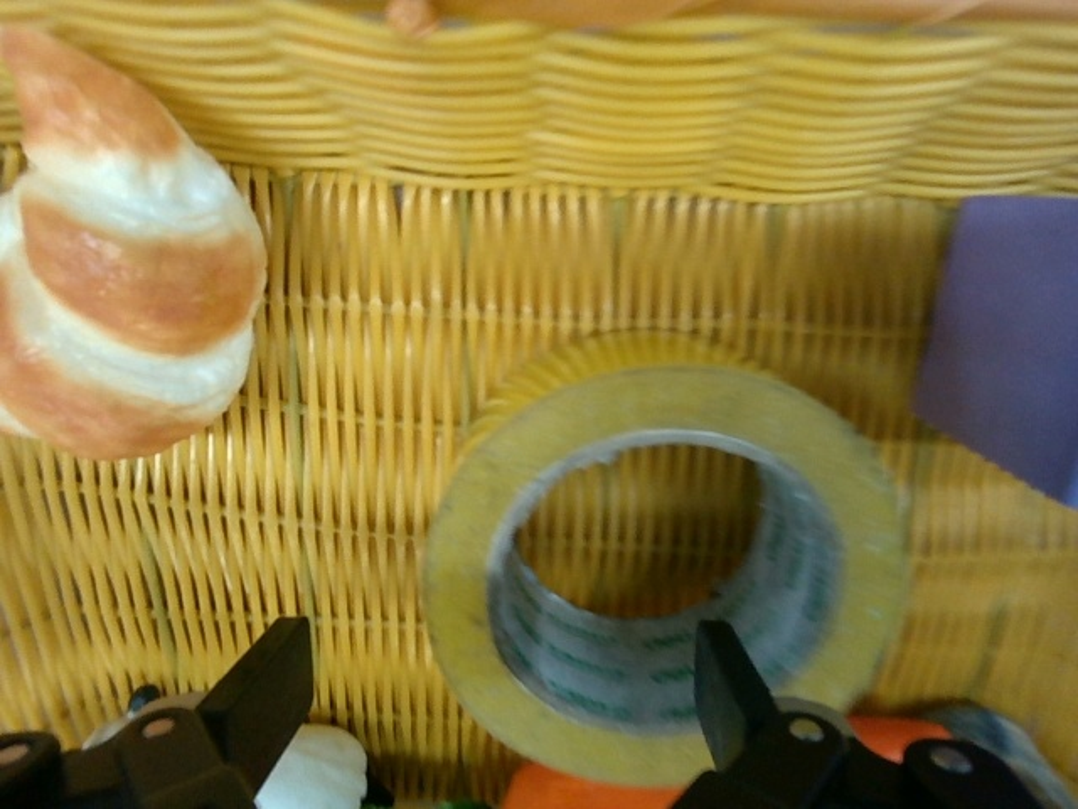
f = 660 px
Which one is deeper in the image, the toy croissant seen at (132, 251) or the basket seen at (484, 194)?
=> The basket.
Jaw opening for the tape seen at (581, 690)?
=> 111 mm.
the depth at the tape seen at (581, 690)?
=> 175 mm.
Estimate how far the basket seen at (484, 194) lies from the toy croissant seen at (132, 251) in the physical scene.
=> 84 mm.
